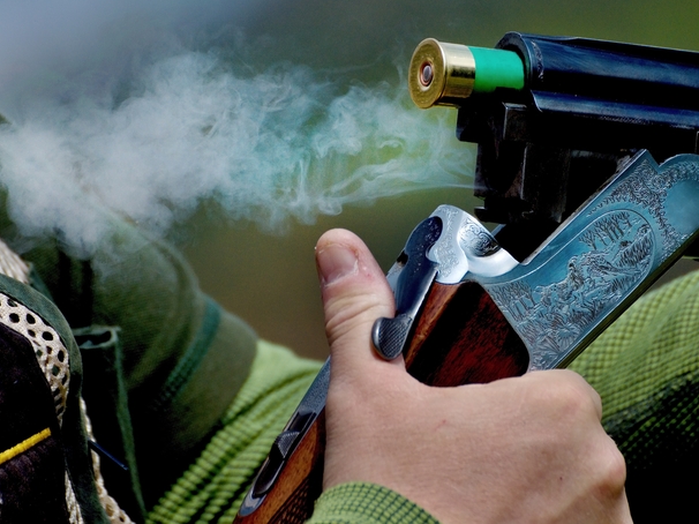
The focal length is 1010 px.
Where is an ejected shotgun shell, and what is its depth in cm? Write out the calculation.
Position in the image: (459, 73)
Endpoints: (407, 76), (523, 68)
Size in the image = √((523 − 407)² + (76 − 68)²) = 116 px
Real size ≈ 3.9 cm
Depth = focal length × real size / size in the image = 1010 × 3.9 / 116 = 34.0 cm
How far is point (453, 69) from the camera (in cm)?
33.7
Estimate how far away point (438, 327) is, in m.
0.329
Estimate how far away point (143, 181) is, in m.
0.475
